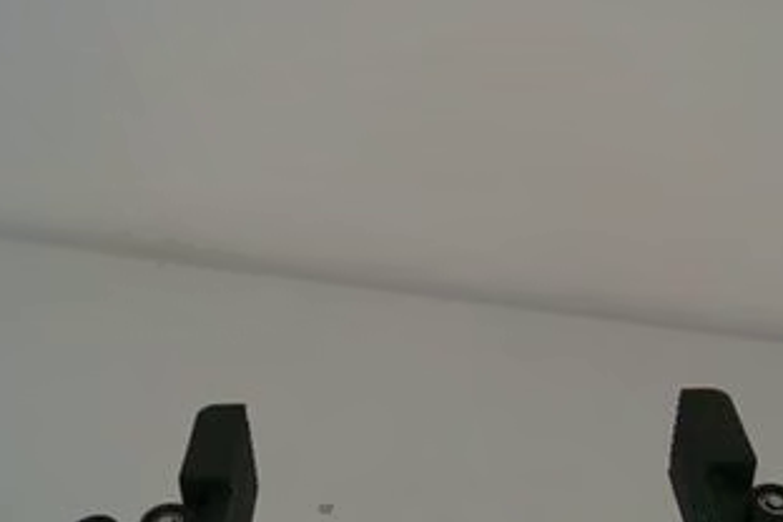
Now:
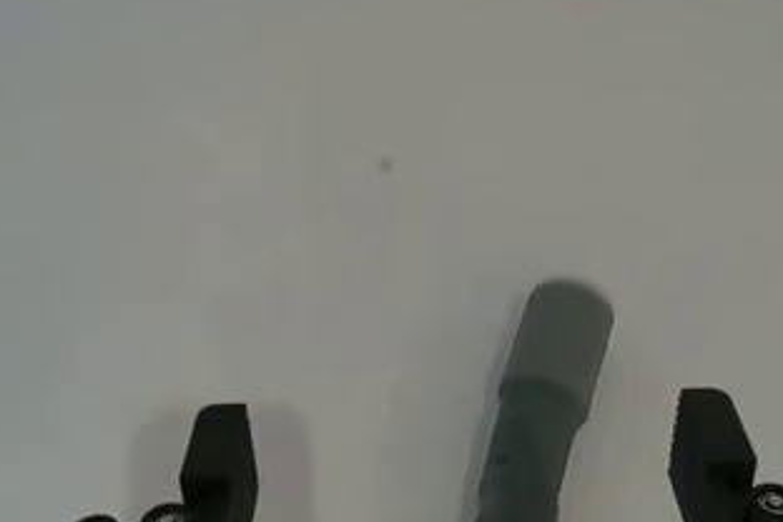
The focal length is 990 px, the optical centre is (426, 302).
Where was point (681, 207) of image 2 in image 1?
out of view
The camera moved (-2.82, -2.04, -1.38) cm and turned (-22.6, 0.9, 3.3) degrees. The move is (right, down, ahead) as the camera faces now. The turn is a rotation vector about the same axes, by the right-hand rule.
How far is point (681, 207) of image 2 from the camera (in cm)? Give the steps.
In image 1: out of view, so can't triangulate
Depth by eye: about 33.1 cm
